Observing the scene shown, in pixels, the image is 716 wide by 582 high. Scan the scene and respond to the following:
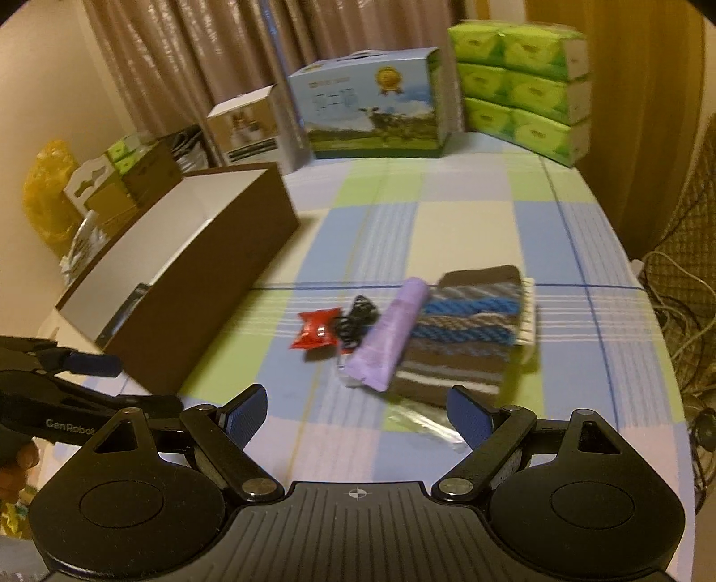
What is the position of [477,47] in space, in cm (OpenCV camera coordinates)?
(22.3, -48.8, 45.0)

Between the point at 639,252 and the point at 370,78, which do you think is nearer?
the point at 370,78

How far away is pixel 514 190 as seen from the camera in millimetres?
464

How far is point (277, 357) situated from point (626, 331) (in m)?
0.392

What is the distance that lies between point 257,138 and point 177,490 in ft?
2.214

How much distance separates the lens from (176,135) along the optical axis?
135.2 centimetres

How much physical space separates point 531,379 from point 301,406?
8.81 inches

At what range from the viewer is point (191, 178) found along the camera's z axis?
53.0cm

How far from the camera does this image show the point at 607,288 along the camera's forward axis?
31.6 cm

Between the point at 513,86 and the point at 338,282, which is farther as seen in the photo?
the point at 513,86

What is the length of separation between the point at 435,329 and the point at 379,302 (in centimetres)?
11.0

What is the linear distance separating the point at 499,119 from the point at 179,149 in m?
1.387

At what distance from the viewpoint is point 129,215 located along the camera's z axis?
103.6 cm

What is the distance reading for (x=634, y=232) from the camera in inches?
27.08

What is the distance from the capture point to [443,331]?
282mm

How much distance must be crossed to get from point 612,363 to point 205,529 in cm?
35.6

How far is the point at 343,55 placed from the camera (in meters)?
1.142

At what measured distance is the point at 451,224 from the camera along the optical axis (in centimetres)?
44.4

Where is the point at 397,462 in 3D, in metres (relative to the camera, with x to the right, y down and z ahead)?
(0.034, 0.129, 0.262)

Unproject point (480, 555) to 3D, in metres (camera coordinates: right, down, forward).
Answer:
(0.019, 0.038, 0.039)

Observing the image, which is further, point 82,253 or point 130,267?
point 82,253

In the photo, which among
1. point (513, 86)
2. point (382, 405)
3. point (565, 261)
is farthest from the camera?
point (513, 86)

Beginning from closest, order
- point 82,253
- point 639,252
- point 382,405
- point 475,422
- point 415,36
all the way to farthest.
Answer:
1. point 475,422
2. point 382,405
3. point 639,252
4. point 82,253
5. point 415,36
